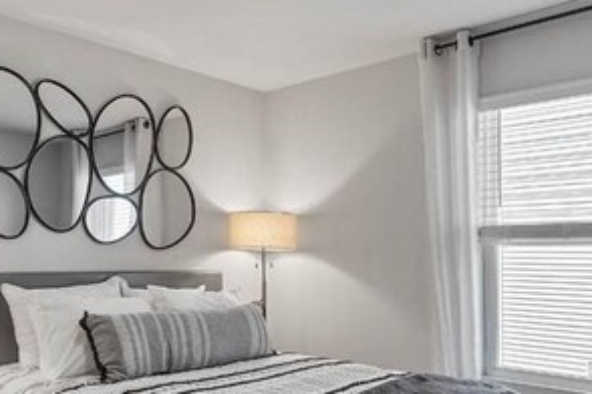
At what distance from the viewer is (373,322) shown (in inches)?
151

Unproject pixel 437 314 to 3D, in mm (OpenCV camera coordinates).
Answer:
(788, 666, 3406)

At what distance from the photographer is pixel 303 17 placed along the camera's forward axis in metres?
3.27

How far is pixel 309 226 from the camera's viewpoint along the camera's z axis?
166 inches

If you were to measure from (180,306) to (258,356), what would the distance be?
49cm

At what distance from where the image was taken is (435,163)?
3503 mm

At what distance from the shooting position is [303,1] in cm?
308

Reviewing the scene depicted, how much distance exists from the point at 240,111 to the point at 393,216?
136cm

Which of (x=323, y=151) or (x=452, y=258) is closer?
(x=452, y=258)

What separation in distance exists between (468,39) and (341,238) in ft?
4.57

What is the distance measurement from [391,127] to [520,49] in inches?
32.8

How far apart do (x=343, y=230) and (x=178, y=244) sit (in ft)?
3.53

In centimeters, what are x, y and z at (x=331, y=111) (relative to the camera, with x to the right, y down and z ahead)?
(22, -55, 418)

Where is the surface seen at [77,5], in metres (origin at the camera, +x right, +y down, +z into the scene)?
(-1.07, -0.92, 3.07)

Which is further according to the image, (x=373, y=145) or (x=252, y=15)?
(x=373, y=145)

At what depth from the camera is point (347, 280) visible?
400 cm

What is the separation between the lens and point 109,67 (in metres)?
3.62

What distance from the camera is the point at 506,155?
134 inches

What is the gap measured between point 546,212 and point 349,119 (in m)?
1.39

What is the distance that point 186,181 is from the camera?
3951 mm

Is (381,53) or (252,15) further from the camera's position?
(381,53)
